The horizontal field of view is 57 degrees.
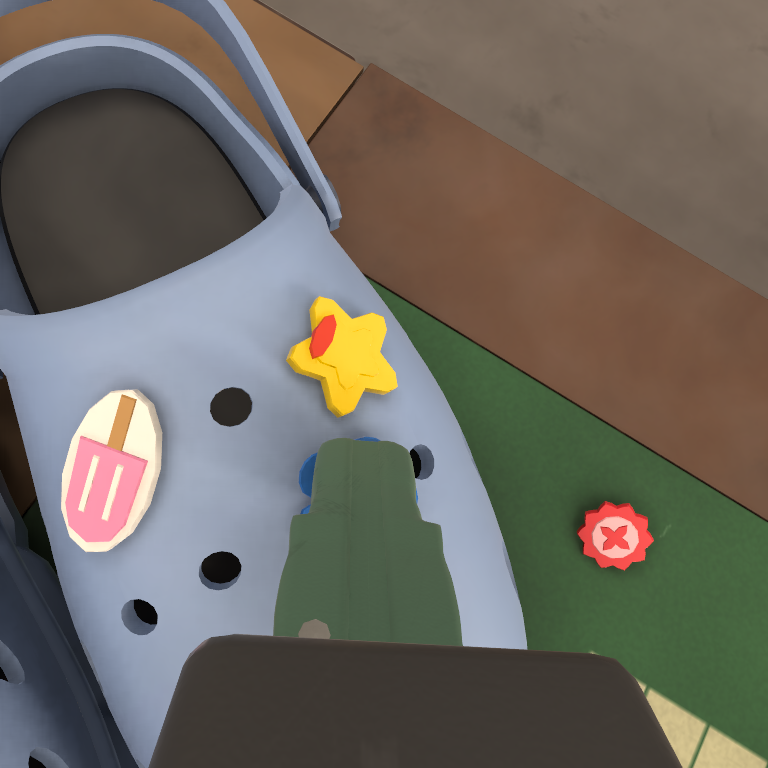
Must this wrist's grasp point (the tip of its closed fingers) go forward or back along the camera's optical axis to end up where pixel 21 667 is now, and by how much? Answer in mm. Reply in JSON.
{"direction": "forward", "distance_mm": 20}

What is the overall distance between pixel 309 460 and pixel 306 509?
1.2 cm

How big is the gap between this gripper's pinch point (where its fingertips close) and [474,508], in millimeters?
45

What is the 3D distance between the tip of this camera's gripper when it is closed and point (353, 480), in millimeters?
24

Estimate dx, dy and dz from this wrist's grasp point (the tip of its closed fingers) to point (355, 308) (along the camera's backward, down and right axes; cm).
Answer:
(-1.8, -4.1, -0.2)

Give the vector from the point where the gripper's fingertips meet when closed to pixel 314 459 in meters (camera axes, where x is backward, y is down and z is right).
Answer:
(-0.002, -0.003, -0.012)

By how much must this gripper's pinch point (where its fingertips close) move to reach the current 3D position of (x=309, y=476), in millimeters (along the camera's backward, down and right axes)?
(-1, 1, -13)

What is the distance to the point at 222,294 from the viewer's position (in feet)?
0.545

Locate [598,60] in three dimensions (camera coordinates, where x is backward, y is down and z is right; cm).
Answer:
(-127.2, -58.8, 39.0)

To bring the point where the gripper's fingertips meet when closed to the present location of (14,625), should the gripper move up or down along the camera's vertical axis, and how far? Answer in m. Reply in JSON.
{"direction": "down", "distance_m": 0.046}

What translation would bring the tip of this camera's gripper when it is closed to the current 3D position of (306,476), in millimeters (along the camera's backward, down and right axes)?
(-1, 1, -14)

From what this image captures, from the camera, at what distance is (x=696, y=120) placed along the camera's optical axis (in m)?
1.262

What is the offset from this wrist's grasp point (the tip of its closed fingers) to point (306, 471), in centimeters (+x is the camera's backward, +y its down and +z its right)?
(-0.1, 0.0, -1.4)

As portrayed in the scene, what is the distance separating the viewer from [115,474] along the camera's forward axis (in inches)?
6.21

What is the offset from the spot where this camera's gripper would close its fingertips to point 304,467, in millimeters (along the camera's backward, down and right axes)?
(-1, -1, -14)

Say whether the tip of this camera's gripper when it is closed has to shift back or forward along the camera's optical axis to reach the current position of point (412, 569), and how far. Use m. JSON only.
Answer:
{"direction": "back", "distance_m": 0.054}

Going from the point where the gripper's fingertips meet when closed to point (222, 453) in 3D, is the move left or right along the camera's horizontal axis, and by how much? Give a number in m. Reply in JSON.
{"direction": "left", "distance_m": 0.033}

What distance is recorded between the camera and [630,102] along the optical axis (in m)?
1.256
